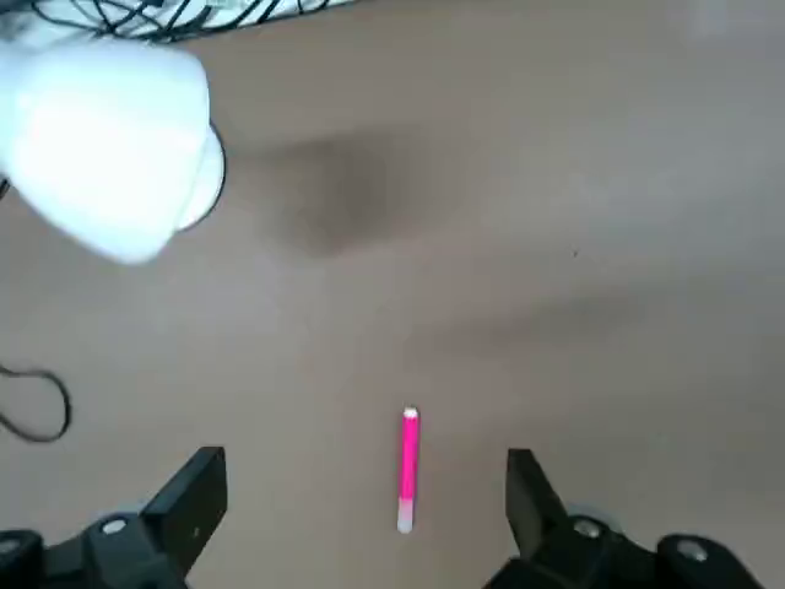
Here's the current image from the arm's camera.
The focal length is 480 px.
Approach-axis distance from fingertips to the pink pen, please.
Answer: 32.5 centimetres
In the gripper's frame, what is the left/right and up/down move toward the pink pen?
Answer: right: 1.8 centimetres / down: 17.1 centimetres
